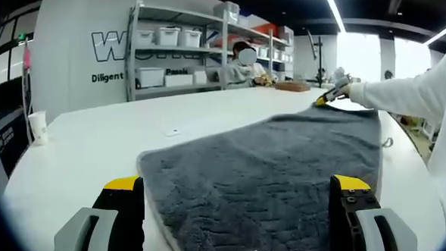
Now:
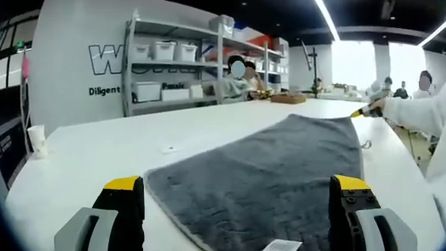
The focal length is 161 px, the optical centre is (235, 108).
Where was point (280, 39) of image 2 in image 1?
[285, 28]
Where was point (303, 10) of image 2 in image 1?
[309, 0]
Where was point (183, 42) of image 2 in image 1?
[187, 28]
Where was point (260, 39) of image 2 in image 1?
[265, 26]
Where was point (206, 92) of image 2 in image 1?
[210, 78]
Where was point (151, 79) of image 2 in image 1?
[155, 64]
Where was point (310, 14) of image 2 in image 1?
[317, 4]
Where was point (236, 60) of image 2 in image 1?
[242, 46]
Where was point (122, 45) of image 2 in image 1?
[125, 32]
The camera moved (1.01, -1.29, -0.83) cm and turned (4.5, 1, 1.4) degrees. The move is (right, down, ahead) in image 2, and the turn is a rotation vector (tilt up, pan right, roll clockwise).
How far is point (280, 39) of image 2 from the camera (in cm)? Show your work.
Same point in image 1: (285, 28)
Lens distortion: too large to triangulate
Estimated depth ≈ 516.6 cm
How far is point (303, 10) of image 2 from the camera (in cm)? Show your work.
Same point in image 1: (309, 0)
Lens distortion: too large to triangulate
Estimated depth ≈ 333.3 cm
